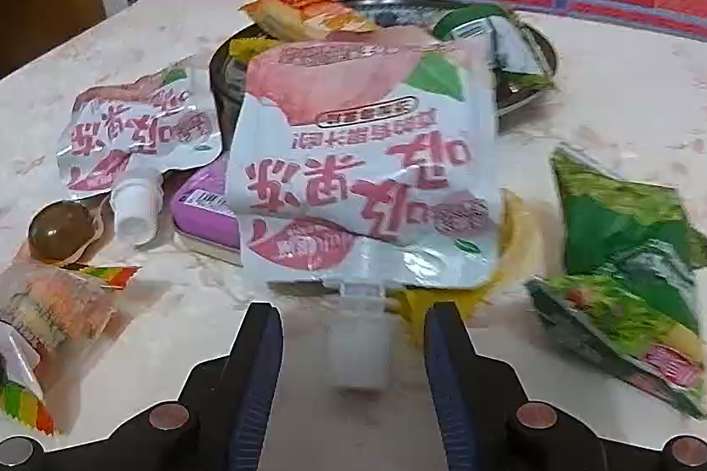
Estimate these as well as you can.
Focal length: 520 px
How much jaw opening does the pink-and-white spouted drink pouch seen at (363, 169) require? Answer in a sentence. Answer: The true width of the pink-and-white spouted drink pouch seen at (363, 169) is 6.7 centimeters.
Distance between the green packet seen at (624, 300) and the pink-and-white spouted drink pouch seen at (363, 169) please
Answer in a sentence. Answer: The straight-line distance between the green packet seen at (624, 300) and the pink-and-white spouted drink pouch seen at (363, 169) is 6.9 centimeters.
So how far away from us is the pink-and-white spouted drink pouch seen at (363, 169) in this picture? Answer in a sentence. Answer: The pink-and-white spouted drink pouch seen at (363, 169) appears at a camera distance of 12.6 centimeters.
